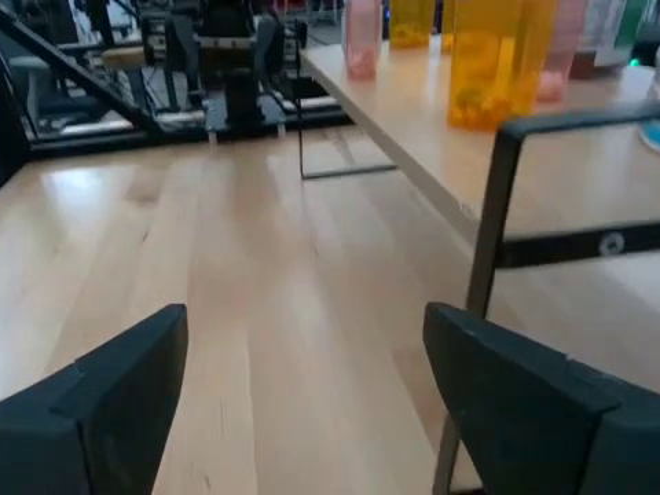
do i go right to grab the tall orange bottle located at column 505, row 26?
Yes.
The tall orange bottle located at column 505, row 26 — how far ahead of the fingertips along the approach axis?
10.8 cm.
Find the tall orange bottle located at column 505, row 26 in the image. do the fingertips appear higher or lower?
Lower.
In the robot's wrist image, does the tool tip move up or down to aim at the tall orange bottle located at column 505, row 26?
Up.
